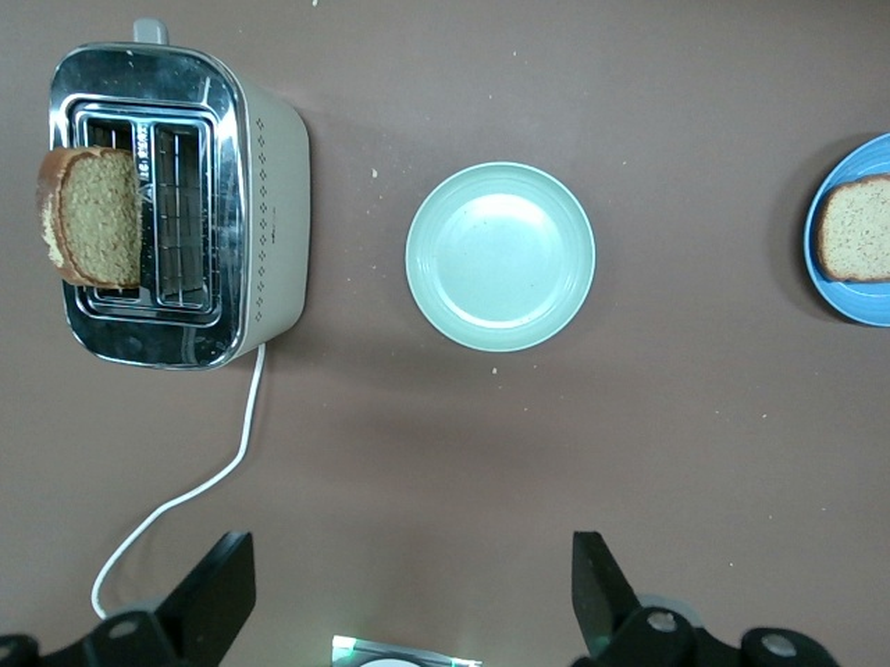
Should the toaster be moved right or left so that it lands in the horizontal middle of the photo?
right

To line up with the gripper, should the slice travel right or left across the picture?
right

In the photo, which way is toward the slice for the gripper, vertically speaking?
up

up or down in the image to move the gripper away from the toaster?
down

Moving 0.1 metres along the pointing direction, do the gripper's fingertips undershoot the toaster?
Yes

